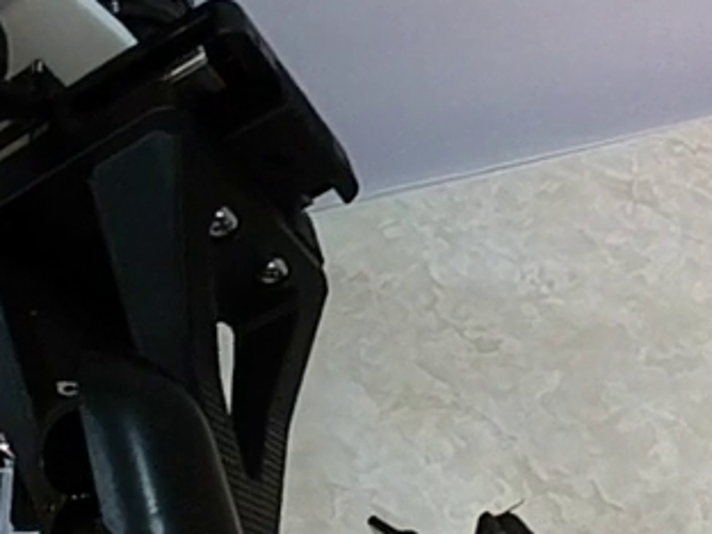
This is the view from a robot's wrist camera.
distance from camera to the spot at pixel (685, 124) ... 686 millimeters
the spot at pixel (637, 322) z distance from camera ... 528 millimeters
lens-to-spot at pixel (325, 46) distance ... 600 millimeters
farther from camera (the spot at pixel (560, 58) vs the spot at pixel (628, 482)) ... the spot at pixel (560, 58)
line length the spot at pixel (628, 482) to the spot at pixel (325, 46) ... 393 millimeters
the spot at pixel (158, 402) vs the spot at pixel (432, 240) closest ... the spot at pixel (158, 402)
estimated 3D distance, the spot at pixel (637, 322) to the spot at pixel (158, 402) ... 479 millimeters
